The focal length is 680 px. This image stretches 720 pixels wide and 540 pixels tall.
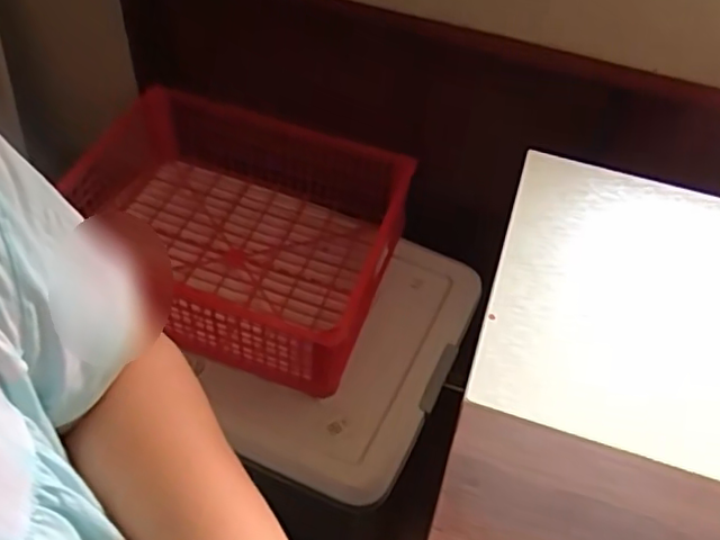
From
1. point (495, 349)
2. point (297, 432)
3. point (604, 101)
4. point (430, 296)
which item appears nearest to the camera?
point (495, 349)

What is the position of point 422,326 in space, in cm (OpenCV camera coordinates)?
(9.3, 8.5, 100.6)

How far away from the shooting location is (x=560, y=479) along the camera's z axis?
416 mm

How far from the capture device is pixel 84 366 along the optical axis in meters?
0.32

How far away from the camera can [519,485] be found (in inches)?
16.20

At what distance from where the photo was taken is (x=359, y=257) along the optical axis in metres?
1.05

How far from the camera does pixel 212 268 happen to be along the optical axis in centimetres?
103.4

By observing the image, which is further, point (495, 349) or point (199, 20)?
point (199, 20)

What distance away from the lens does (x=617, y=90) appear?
794 mm

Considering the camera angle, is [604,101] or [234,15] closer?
[604,101]

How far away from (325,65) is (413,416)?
49.1 cm

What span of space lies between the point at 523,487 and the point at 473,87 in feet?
1.92

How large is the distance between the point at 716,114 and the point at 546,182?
1.069 feet

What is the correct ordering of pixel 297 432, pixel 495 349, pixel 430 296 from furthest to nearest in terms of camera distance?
pixel 430 296 → pixel 297 432 → pixel 495 349

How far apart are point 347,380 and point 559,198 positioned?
45.4 cm

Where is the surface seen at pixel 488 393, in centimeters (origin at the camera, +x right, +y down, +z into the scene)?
(8.6, 8.3, 45.3)

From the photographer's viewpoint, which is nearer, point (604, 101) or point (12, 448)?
point (12, 448)

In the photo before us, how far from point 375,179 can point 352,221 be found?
0.275 feet

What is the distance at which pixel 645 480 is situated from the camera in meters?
0.42

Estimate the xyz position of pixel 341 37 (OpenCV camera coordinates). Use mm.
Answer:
(-24, -306, 889)

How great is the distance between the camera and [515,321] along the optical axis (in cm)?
50.0

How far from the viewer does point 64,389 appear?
0.32 metres

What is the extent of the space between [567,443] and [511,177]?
0.58m
